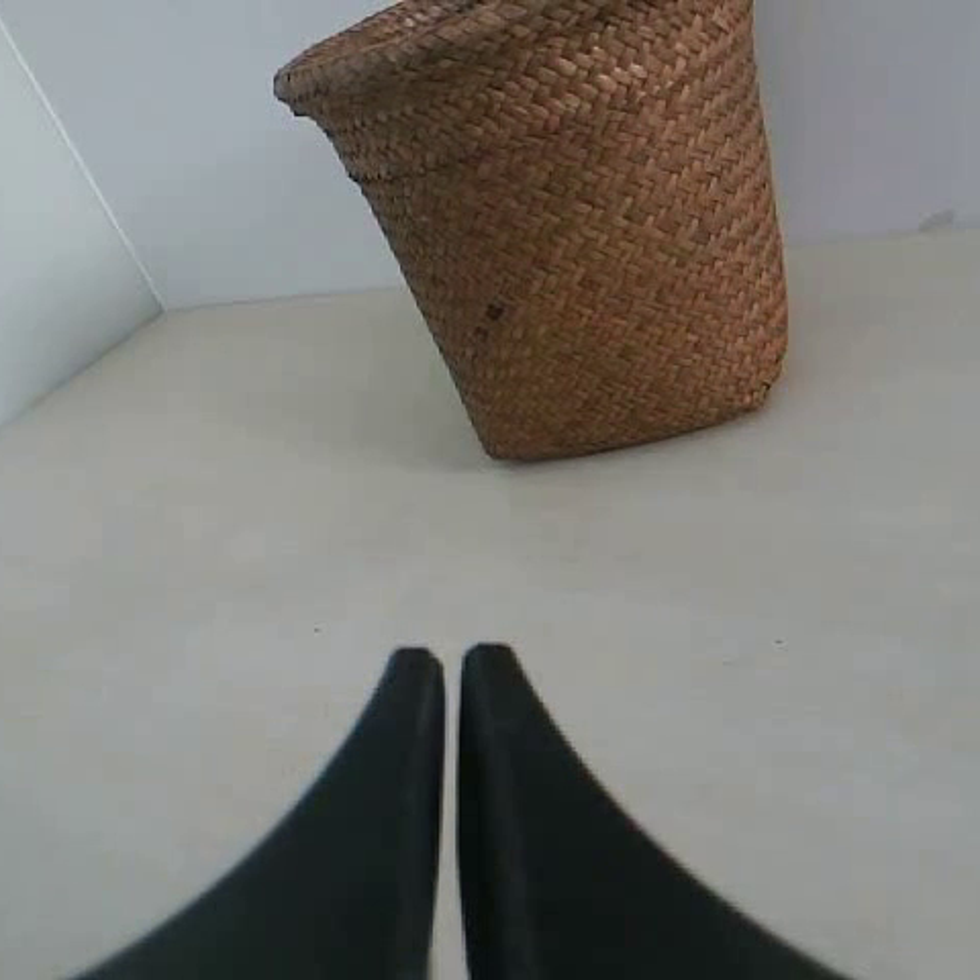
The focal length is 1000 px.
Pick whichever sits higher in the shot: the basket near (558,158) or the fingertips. the basket near (558,158)
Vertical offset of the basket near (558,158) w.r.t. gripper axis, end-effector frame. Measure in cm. up by 3.7
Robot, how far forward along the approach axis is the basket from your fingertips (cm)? 36.8
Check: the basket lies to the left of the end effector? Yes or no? no
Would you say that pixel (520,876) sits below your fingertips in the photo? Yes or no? yes
